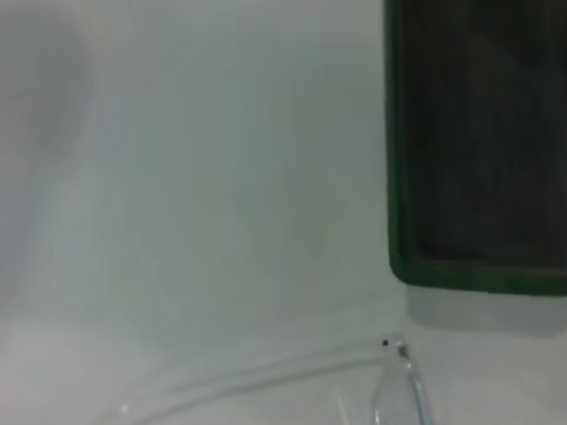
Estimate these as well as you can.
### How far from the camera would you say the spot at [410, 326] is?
34.6 cm

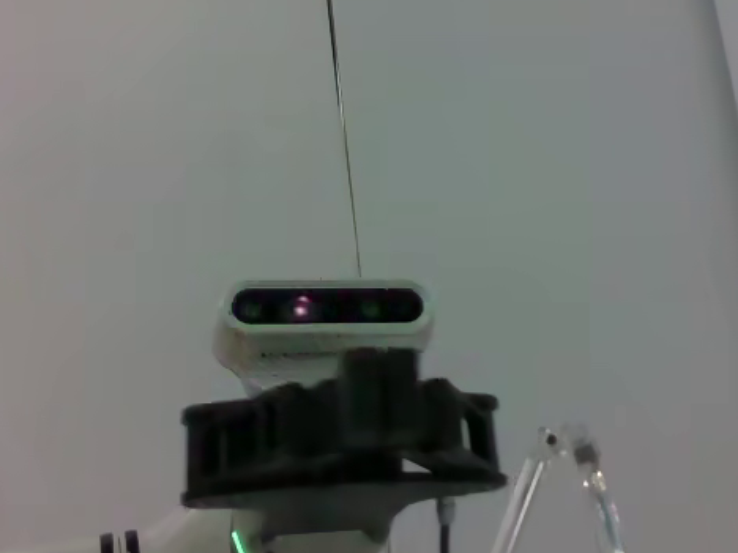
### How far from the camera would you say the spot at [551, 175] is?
87.9 cm

